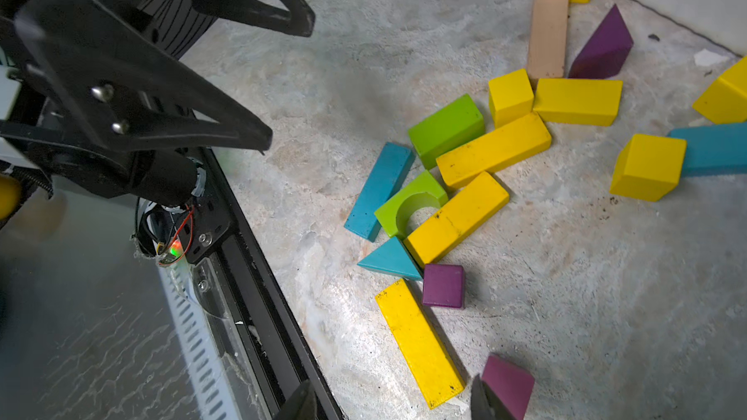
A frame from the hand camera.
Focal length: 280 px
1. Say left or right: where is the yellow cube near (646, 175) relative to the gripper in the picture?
Right
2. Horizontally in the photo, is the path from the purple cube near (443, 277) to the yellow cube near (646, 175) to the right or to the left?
Right
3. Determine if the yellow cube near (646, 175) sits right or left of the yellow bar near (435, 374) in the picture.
Right
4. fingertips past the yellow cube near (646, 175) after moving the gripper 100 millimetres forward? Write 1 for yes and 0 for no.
0
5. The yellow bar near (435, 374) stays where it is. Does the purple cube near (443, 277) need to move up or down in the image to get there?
Down
